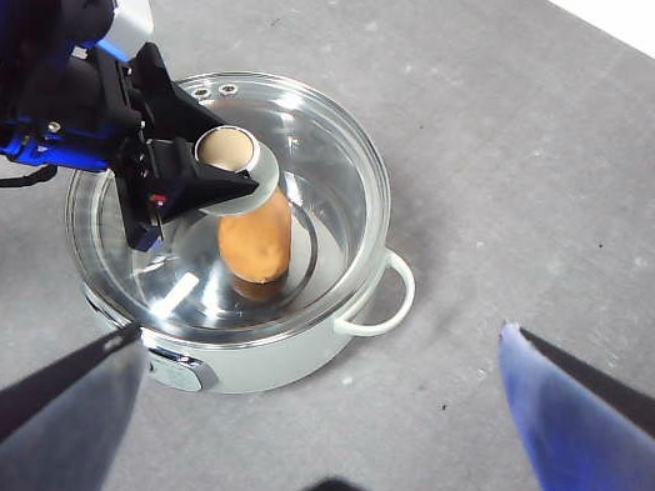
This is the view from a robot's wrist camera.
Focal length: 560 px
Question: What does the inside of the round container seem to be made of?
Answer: Shiny metal, possibly stainless steel.

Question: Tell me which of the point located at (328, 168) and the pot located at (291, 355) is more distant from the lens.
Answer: The point located at (328, 168)

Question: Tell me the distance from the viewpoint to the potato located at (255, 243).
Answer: 445 millimetres

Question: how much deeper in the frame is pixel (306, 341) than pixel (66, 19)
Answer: 137 millimetres

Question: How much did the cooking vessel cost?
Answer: Can't tell from the photo.

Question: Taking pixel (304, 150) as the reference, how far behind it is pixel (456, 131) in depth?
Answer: 140 millimetres

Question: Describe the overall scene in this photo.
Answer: A round, pale cooking pot with a shiny interior sits on a plain grey surface. A black robotic gripper reaches in from the upper left, with an oval orange-brown item at its tip over the pot. Blurry finger-like parts are visible at the lower left and right edges.

